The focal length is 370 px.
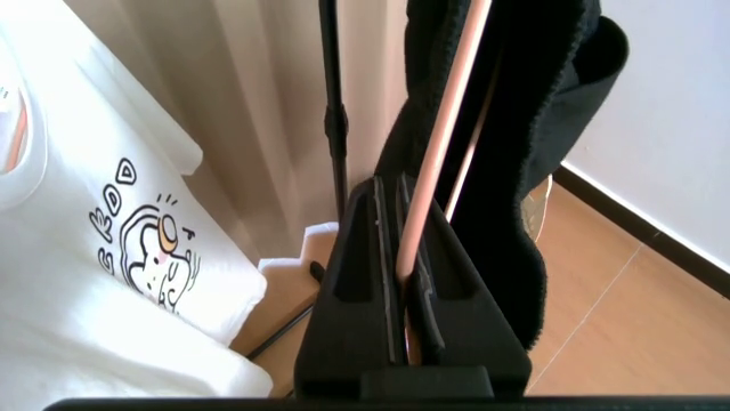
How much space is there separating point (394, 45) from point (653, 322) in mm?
1213

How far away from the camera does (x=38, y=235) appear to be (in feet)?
0.841

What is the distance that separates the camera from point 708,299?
1.242m

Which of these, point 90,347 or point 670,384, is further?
point 670,384

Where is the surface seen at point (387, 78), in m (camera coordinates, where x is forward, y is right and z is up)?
(0.958, 0.062, 0.326)

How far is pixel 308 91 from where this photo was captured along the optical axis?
81.5cm

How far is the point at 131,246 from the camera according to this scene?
16.64 inches

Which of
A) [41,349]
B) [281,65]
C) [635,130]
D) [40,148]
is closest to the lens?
[41,349]

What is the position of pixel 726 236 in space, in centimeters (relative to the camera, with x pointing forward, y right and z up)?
(111.4, 110.1, -10.0)

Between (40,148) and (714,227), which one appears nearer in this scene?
(40,148)

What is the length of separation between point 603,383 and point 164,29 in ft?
4.616

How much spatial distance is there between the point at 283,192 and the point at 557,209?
1026 millimetres

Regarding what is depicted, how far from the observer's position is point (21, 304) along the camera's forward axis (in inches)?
8.71

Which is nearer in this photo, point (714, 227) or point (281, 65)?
point (281, 65)

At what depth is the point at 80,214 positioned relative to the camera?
331 millimetres

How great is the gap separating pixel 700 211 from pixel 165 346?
4.715ft

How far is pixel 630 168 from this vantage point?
117.3 centimetres

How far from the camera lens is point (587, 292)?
126.1cm

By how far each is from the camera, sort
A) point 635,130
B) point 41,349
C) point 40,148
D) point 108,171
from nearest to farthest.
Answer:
point 41,349 → point 40,148 → point 108,171 → point 635,130

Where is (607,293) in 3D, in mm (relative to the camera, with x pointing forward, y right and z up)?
(1258, 838, -308)

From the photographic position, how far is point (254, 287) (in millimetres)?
812

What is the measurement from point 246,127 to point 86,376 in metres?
0.605

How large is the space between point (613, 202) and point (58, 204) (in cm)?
151.5
